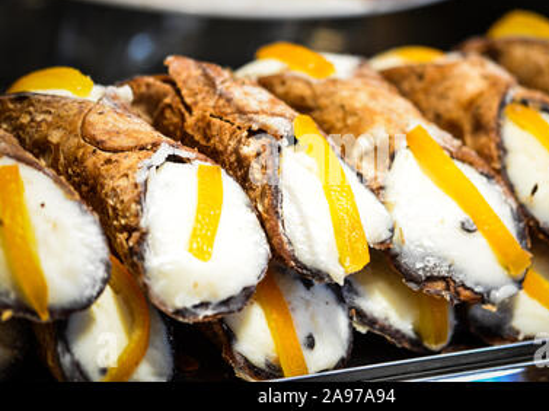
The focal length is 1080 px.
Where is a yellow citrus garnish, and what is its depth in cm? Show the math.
Position in the image: (335, 196)
Edge pixels: (305, 115), (361, 267)
Size in pixels = sqrt((361 - 305)^2 + (267 - 115)^2) = 162 px
Real size ≈ 4.6 cm
Distance from the camera = focal length * real size / size in pixels = 1080 * 4.6 / 162 = 30.7 cm
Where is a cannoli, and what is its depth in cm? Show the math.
Position in the image: (409, 185)
Edge pixels: (284, 42), (517, 287)
Size in pixels = sqrt((517 - 284)^2 + (287 - 42)^2) = 338 px
Real size ≈ 10.5 cm
Distance from the camera = focal length * real size / size in pixels = 1080 * 10.5 / 338 = 33.6 cm
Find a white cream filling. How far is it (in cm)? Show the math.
Position in the image: (444, 229)
Edge pixels: (390, 169), (508, 296)
Size in pixels = sqrt((508 - 390)^2 + (296 - 169)^2) = 173 px
Real size ≈ 5.2 cm
Distance from the camera = focal length * real size / size in pixels = 1080 * 5.2 / 173 = 32.5 cm
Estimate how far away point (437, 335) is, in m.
0.34
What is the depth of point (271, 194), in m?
0.31
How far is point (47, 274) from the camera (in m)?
0.28
